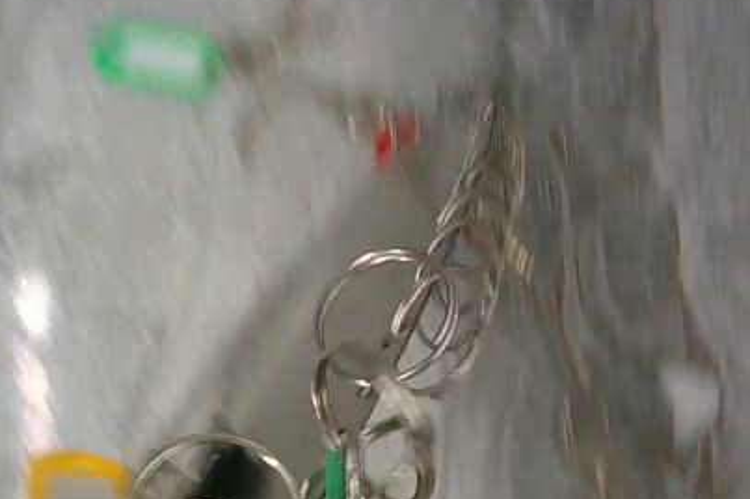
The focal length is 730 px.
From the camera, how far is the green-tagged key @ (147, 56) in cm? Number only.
26.2
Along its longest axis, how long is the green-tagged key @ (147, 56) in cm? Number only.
5.0
